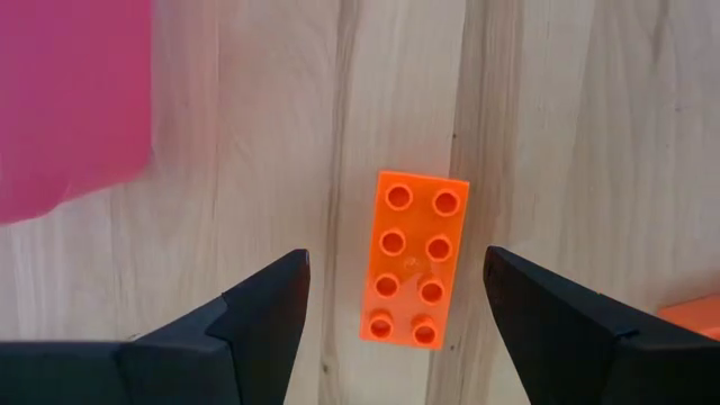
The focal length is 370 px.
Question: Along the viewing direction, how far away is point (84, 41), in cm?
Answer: 11.6 centimeters.

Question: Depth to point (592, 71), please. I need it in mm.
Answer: 142 millimeters.

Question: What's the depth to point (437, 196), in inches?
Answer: 5.1 inches.

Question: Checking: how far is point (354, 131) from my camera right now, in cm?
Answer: 15.1 centimeters.

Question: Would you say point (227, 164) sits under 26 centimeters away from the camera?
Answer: Yes.

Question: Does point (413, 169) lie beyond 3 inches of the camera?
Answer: Yes.

